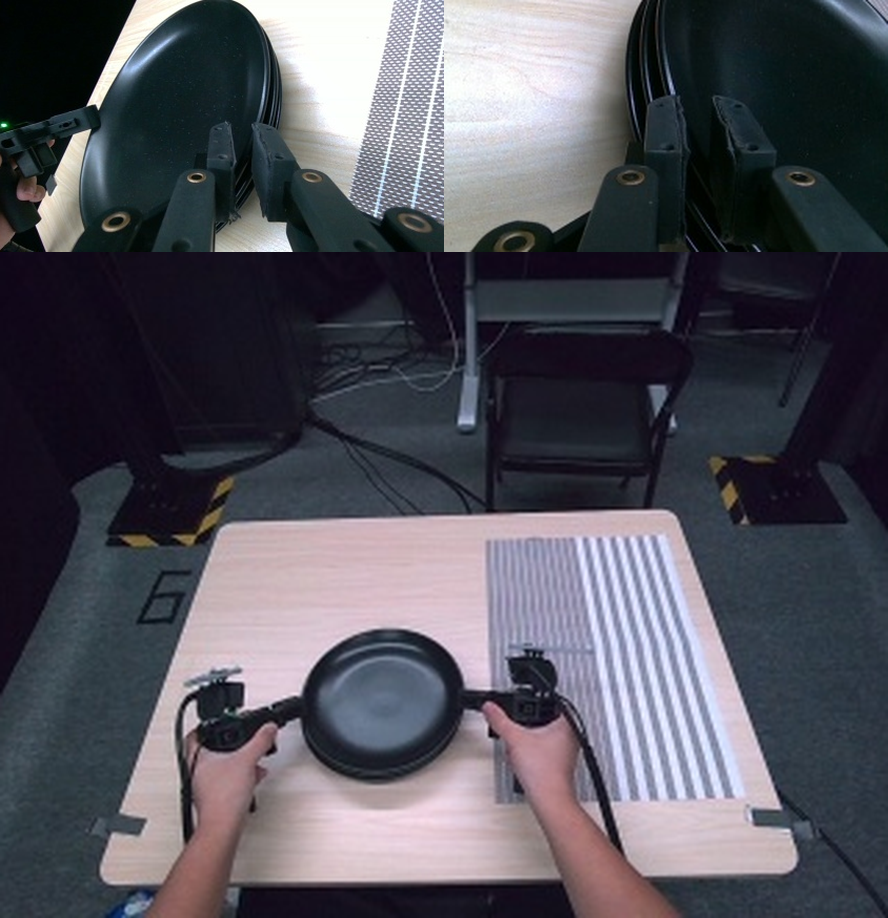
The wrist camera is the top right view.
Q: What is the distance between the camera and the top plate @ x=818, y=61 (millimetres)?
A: 213 mm
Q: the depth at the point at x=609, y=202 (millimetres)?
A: 66 mm
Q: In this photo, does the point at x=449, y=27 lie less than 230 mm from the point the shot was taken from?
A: Yes
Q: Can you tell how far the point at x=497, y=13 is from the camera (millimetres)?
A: 147 mm
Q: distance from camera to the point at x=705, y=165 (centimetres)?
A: 10.4 cm
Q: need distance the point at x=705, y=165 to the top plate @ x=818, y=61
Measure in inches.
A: 5.8 in
